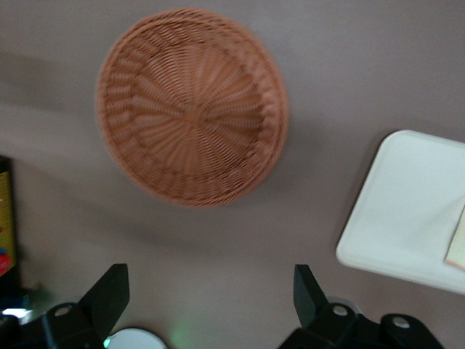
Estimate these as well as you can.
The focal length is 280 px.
<question>How much higher or lower than the tool line is the basket near (192, 109), as seen by the wrist camera? I need it in cm. Answer in JSON. Use signs: + is down.</question>
<answer>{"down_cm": -11.4}</answer>
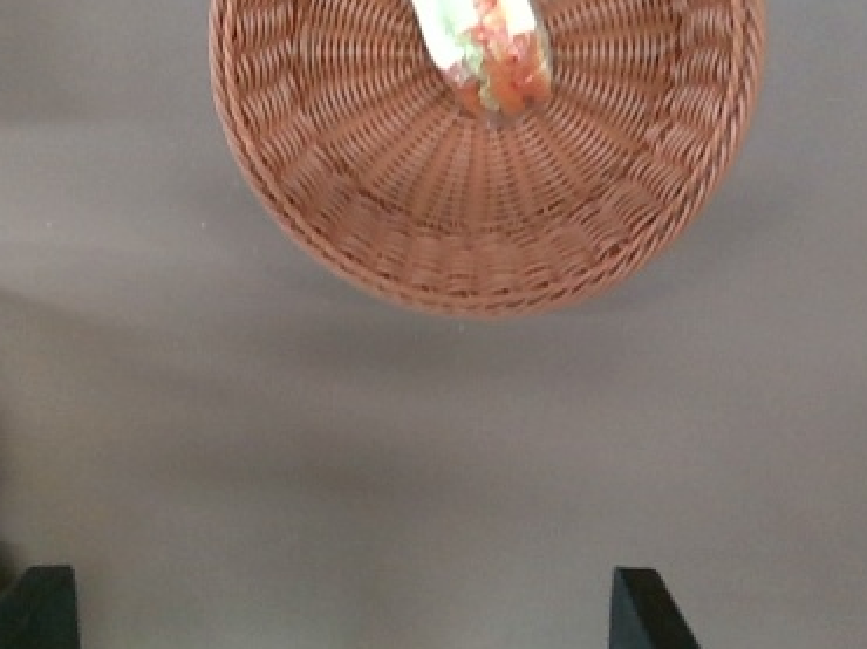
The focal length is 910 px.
<question>How much higher or lower than the tool line is the basket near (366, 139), as seen by the wrist camera? I need it in cm. Answer in JSON. Count down as positive.</question>
<answer>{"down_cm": -7.8}</answer>
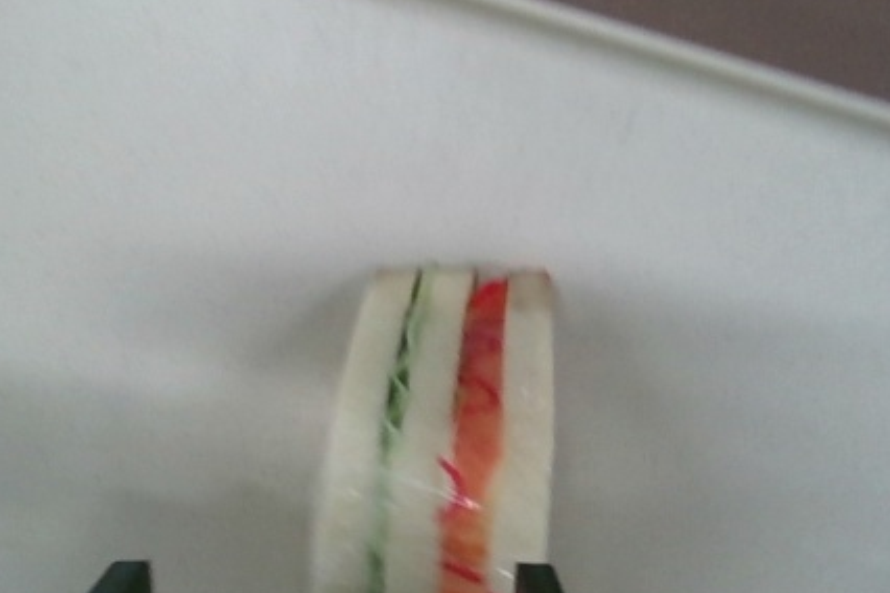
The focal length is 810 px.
<question>How much higher or lower than the tool line is the sandwich near (435, 527), as seen by the wrist camera? I need it in cm. Answer in JSON. Count down as positive.</question>
<answer>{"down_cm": -1.0}</answer>
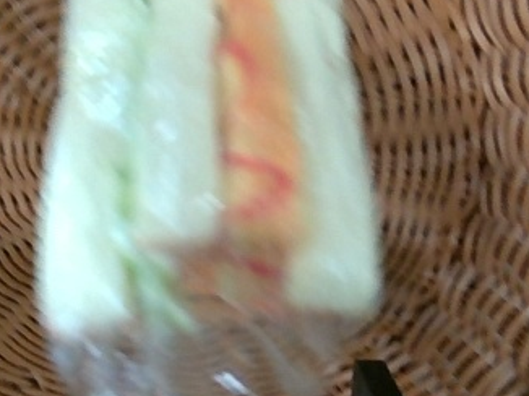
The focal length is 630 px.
<question>How much higher or lower than the tool line is the wrapped sandwich, as seen by the wrist camera? I need it in cm. Answer in JSON. Use signs: + is down.</question>
<answer>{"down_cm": -7.3}</answer>
